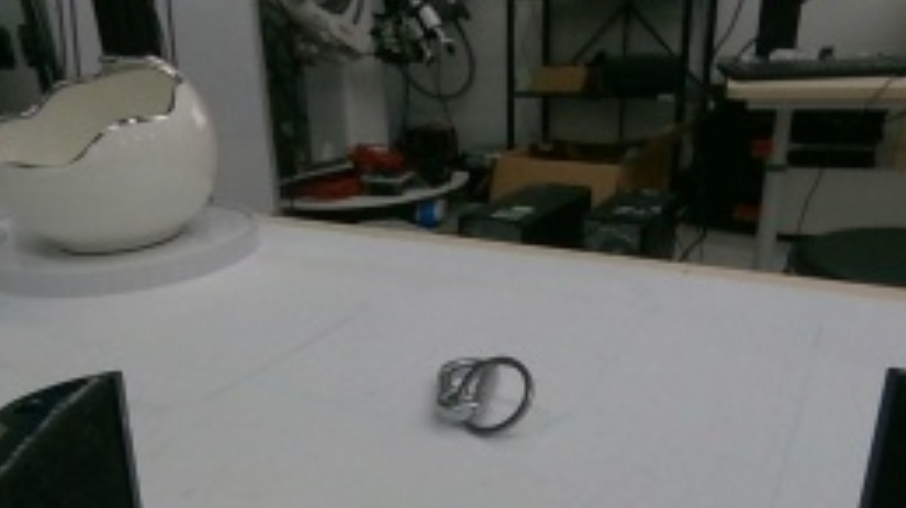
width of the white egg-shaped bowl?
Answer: The true width of the white egg-shaped bowl is 12.2cm.
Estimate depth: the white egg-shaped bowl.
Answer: The white egg-shaped bowl has a depth from the camera of 40.6cm.
